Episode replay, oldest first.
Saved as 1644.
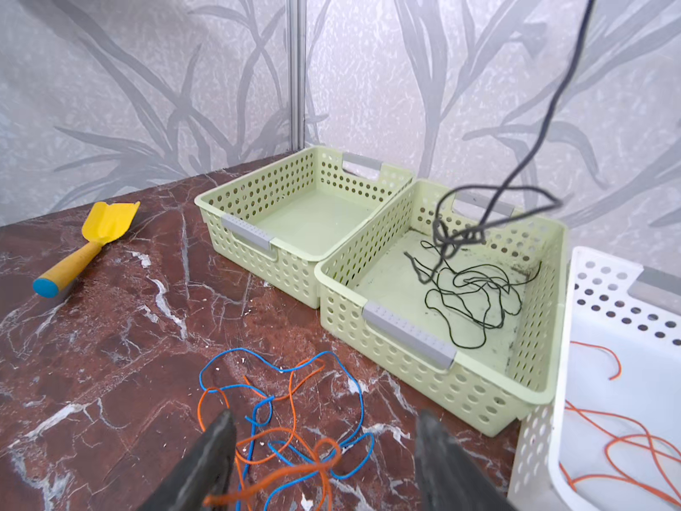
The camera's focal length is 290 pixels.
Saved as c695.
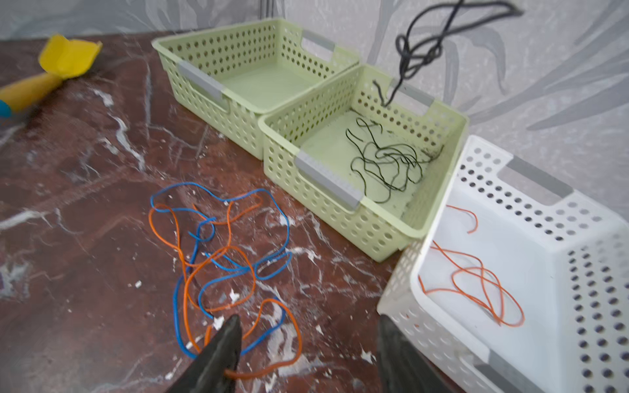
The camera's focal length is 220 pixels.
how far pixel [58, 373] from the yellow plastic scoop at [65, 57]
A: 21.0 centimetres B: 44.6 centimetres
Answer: B
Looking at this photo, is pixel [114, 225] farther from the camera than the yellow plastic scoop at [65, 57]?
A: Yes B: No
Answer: B
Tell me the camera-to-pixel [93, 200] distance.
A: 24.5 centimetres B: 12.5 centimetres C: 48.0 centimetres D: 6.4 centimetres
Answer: A
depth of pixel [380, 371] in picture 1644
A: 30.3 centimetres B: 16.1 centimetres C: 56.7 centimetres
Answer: A
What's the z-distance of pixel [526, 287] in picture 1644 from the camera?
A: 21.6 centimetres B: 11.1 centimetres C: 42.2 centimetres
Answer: C
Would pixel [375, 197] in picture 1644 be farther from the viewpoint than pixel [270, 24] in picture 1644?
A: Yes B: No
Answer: B
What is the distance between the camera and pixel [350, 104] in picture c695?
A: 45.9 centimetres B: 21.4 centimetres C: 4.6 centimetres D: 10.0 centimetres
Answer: A
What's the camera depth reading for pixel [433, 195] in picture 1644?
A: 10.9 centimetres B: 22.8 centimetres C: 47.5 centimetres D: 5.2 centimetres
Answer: C
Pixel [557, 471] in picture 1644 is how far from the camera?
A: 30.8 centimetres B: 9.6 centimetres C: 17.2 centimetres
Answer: C
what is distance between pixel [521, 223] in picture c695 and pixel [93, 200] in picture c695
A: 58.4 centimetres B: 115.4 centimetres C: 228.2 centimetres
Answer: A
